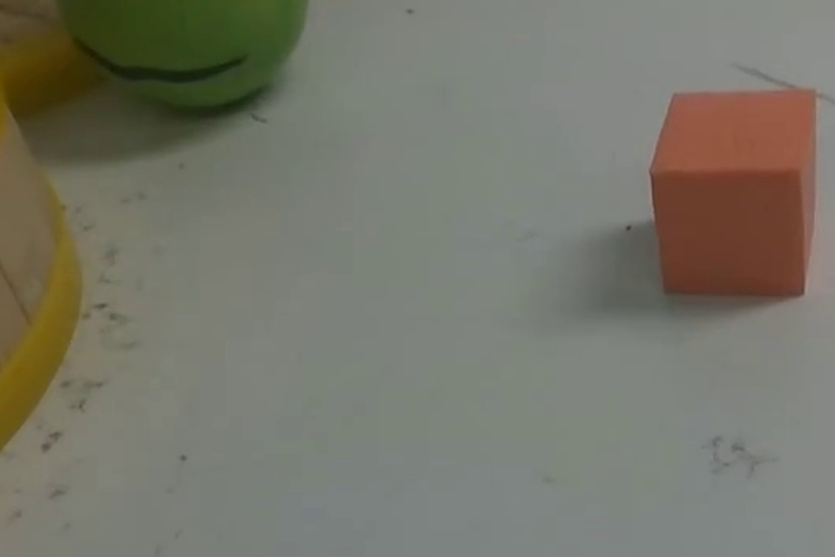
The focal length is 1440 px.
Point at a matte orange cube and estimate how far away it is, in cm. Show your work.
Location: (738, 145)
Edges: (730, 295), (735, 93)
Apparent span = sqrt((735 - 730)^2 + (295 - 93)^2) = 202 px
True span ≈ 4.7 cm
Depth = focal length * true span / apparent span = 1440 * 4.7 / 202 = 33.5 cm
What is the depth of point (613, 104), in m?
0.418
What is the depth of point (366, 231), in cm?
39.3
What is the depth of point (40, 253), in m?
0.366
